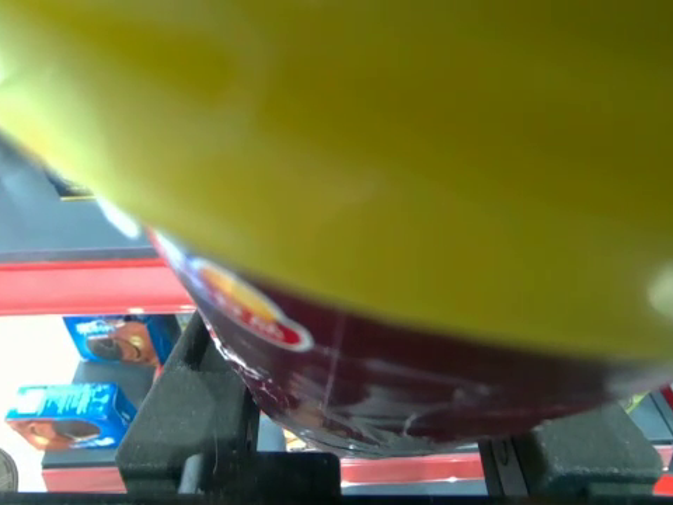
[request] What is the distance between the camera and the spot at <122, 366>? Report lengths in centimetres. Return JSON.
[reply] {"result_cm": 63.7}
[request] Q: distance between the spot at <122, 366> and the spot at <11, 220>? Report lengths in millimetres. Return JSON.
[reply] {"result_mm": 373}
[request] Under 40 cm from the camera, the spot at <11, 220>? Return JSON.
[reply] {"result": true}
